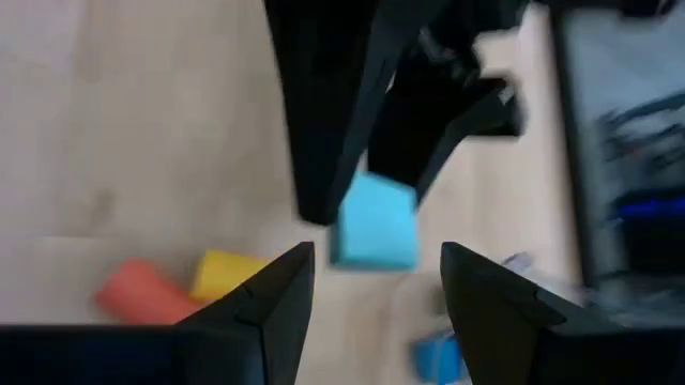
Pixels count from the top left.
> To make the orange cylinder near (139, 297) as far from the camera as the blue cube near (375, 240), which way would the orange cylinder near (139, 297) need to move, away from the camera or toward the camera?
Toward the camera.
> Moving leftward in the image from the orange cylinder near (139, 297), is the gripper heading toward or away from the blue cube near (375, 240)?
Away from.
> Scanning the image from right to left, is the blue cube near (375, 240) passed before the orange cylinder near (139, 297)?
Yes.
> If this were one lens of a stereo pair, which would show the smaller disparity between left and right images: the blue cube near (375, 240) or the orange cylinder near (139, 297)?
The orange cylinder.
